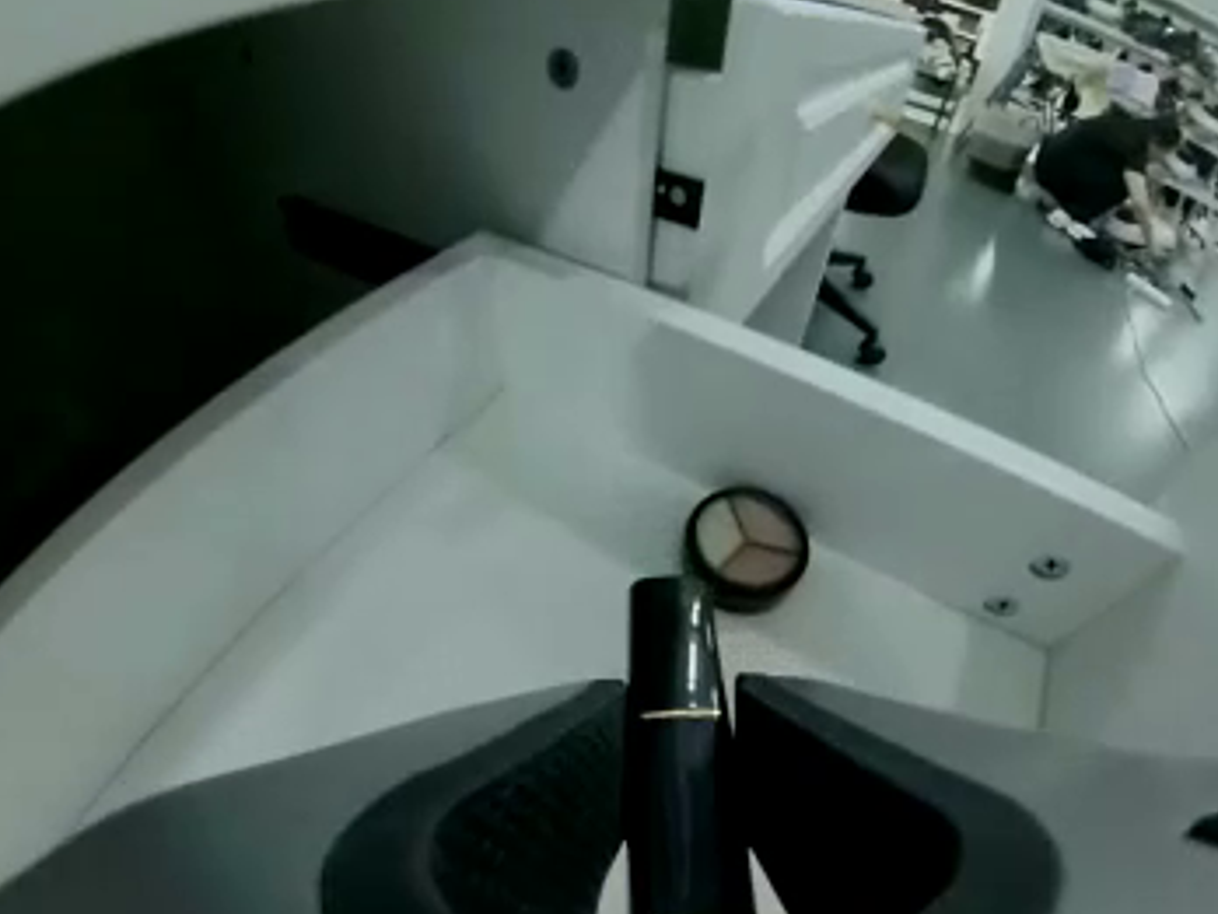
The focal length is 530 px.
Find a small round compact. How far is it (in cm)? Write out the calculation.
Pixel: (743, 537)
Edge pixels: (700, 503), (787, 590)
Size in pixels = √((787 - 700)² + (590 - 503)²) = 123 px
Physical size ≈ 4.7 cm
Distance = focal length · physical size / size in pixels = 530 · 4.7 / 123 = 20.3 cm
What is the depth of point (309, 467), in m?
0.170
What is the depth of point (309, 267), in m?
0.327
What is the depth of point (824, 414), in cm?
17.8
